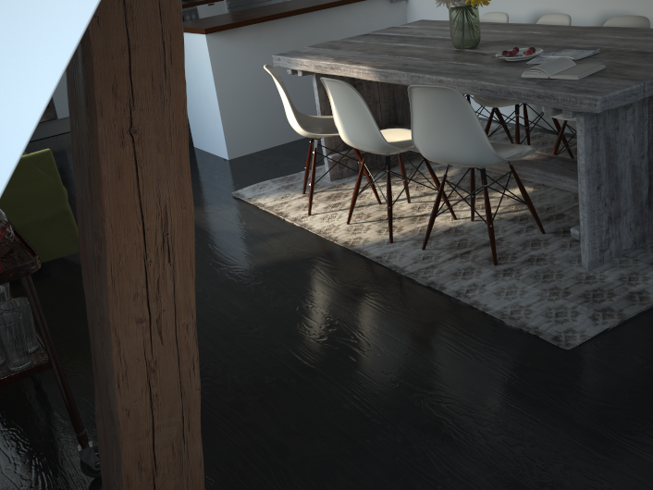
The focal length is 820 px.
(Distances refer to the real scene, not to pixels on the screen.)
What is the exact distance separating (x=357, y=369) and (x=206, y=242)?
1.62 m

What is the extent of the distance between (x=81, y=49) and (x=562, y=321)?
7.26 feet

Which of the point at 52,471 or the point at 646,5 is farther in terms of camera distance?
the point at 646,5

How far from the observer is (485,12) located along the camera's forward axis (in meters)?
5.49

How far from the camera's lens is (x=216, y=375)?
2976 mm

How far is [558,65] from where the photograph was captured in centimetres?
322

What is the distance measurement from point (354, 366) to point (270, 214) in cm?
179

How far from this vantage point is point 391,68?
3.80 m

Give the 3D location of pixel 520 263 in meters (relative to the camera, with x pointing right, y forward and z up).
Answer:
(0.82, 3.49, -0.08)

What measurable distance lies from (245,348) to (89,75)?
2025mm

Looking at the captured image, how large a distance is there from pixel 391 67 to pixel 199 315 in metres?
1.46

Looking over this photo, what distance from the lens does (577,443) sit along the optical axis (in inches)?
92.4

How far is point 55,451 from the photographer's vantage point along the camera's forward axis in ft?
8.75

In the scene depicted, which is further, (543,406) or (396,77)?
(396,77)

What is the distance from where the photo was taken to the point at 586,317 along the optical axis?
298 cm

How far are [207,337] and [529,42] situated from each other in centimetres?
210

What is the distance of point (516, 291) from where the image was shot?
3250 millimetres

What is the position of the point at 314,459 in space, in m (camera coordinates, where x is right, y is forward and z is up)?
(-0.04, 2.44, -0.63)

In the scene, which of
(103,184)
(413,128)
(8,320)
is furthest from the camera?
(413,128)

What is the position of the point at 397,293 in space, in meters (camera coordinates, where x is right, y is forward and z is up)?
(0.29, 3.40, -0.20)

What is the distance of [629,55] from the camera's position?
3340mm

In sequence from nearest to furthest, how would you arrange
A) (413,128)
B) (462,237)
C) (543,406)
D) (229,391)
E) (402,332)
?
(543,406) → (229,391) → (402,332) → (413,128) → (462,237)

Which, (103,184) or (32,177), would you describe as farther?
(32,177)
